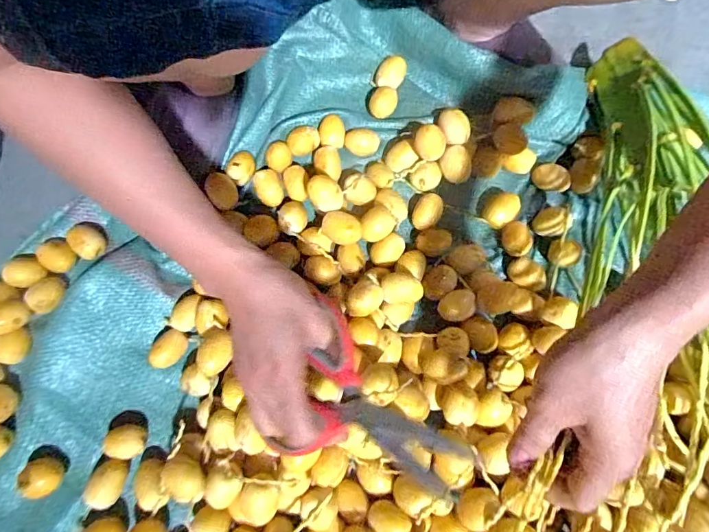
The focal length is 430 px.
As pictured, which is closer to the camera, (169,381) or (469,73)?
(169,381)

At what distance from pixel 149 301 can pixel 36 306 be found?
105 mm

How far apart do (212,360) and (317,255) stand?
149mm

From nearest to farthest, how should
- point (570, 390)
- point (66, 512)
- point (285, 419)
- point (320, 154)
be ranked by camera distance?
point (570, 390)
point (285, 419)
point (66, 512)
point (320, 154)

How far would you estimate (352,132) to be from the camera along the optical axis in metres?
0.502

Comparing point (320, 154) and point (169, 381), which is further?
point (320, 154)

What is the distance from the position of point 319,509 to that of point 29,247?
38.4cm

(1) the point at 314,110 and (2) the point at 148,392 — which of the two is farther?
(1) the point at 314,110

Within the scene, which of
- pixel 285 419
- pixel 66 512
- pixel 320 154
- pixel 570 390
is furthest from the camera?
pixel 320 154

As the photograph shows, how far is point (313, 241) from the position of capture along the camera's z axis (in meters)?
0.450

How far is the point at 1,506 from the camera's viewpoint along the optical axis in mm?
362

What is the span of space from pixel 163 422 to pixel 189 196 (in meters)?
0.234

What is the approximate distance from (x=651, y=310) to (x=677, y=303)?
0.035ft

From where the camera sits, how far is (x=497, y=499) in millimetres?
384

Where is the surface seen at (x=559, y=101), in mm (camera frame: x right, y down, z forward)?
(221, -181, 495)

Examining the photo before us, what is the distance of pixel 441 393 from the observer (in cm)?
41.5

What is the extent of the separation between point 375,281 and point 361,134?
0.183 meters

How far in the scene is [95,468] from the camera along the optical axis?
0.377 metres

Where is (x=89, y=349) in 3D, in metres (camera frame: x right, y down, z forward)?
(-0.262, 0.082, 0.400)

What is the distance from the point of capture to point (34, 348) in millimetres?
388

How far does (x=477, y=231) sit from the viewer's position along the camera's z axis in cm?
49.8

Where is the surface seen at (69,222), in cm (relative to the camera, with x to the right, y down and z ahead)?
(-30.7, -4.7, 43.1)

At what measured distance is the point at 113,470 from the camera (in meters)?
0.369
